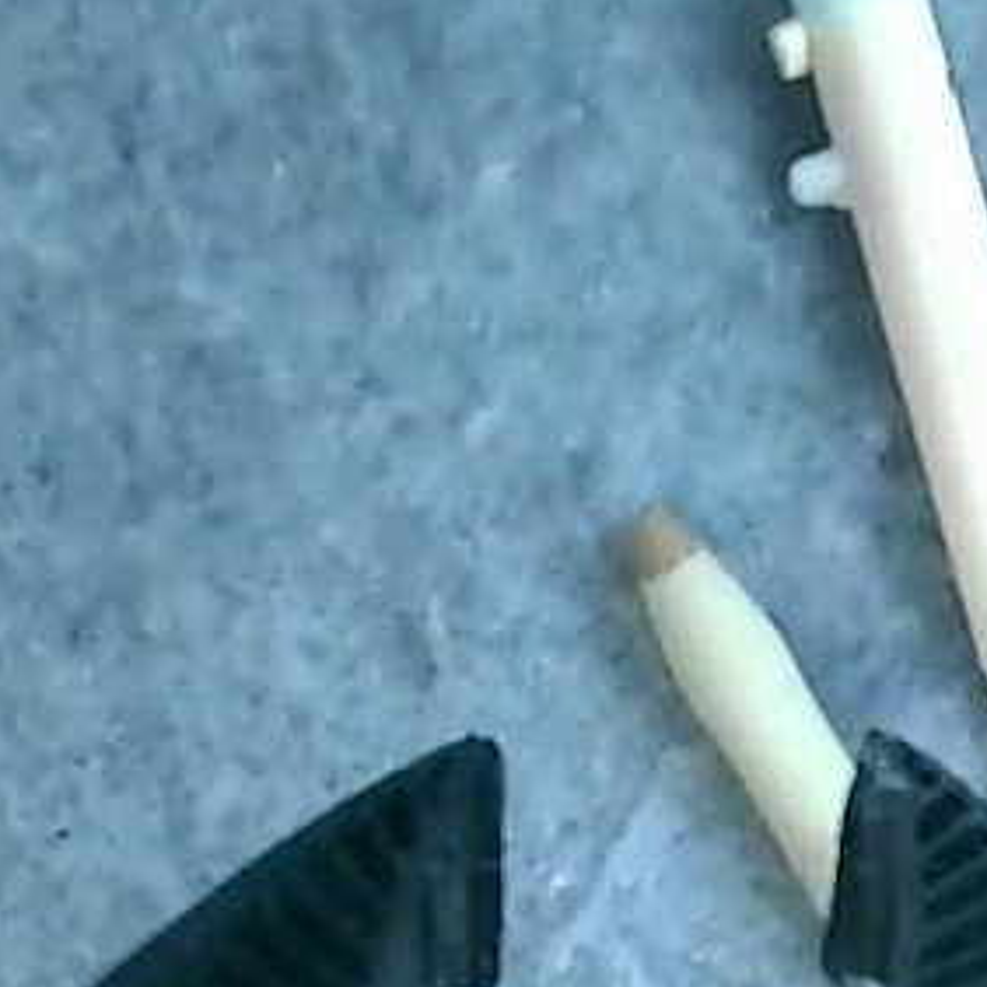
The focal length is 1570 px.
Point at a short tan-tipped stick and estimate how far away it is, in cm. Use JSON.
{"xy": [736, 684], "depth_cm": 15.6}
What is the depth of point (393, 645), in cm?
15.8
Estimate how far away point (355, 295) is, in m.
0.15
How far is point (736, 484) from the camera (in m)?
0.16
